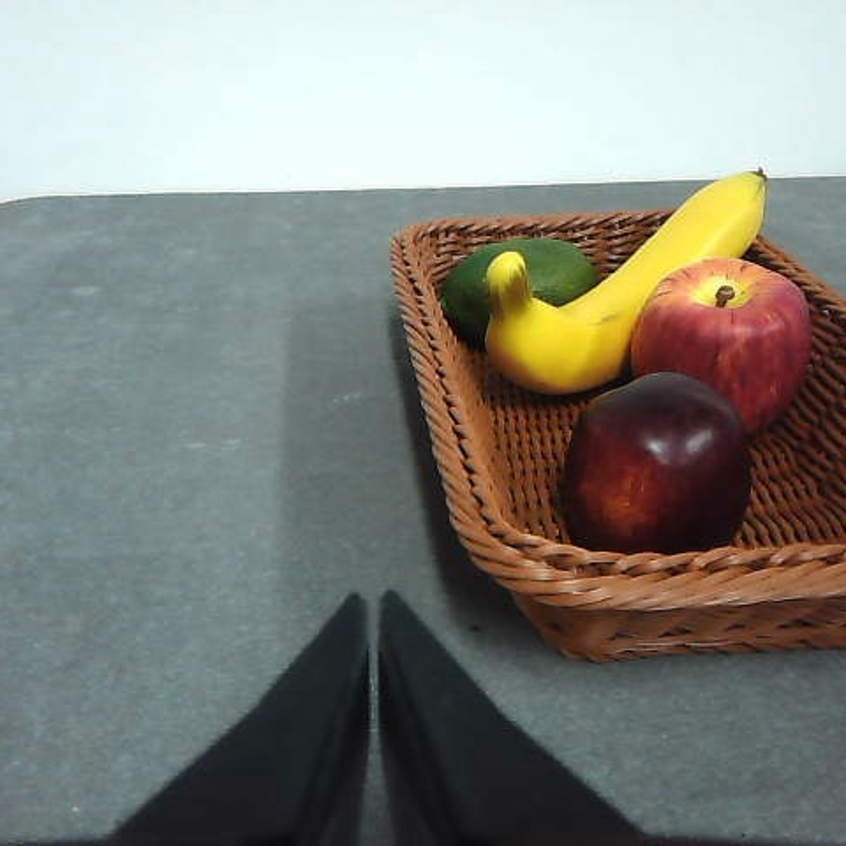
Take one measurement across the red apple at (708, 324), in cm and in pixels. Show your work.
Physical span: about 6.6 cm
Opposite edges: (652, 295), (802, 373)
Span in the image = sqrt((802 - 652)^2 + (373 - 295)^2) = 169 px
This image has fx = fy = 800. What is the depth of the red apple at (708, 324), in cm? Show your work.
Distance = focal length * physical span / span in the image = 800 * 6.6 / 169 = 31.2 cm
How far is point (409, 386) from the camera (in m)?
0.413
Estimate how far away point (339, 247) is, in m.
0.588
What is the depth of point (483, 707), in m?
0.087
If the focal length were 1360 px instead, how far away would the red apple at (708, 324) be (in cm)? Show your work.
Distance = focal length * physical span / span in the image = 1360 * 6.6 / 169 = 53.1 cm
